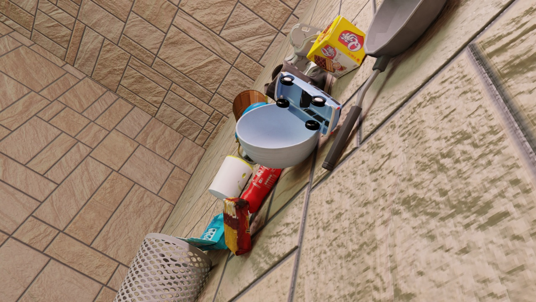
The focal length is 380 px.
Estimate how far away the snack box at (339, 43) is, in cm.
75.5
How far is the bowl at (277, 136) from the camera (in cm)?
68.5
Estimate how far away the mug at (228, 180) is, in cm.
102.3
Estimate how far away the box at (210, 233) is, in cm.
87.3
